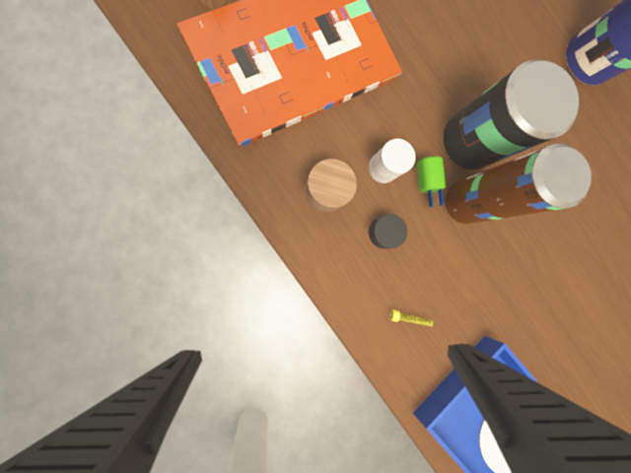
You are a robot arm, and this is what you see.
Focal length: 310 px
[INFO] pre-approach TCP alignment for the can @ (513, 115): Right 17 centimetres, up 8 centimetres.
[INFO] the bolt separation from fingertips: 28 centimetres.
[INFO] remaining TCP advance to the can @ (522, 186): 18 centimetres.
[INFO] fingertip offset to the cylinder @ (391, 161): Right 8 centimetres, up 4 centimetres, forward 25 centimetres.
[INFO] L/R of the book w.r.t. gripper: Left.
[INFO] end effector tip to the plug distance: 30 centimetres.
